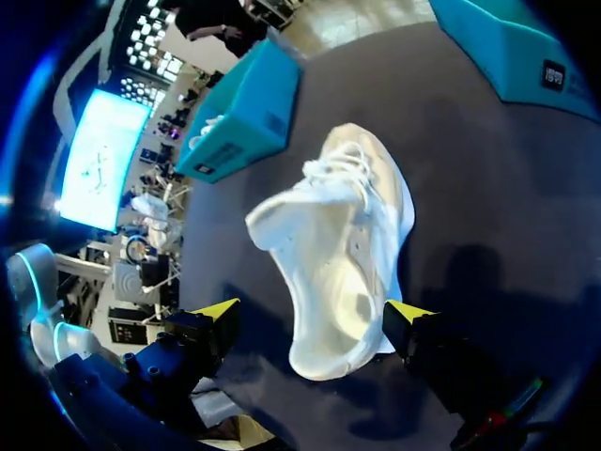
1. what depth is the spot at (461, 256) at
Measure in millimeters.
170 millimeters.
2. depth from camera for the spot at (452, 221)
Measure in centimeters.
18.2 centimeters.
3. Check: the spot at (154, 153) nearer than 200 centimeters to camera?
No.
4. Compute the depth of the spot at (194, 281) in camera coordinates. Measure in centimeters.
55.9 centimeters.
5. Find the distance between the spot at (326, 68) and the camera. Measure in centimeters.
35.8 centimeters.
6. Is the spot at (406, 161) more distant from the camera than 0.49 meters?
No.
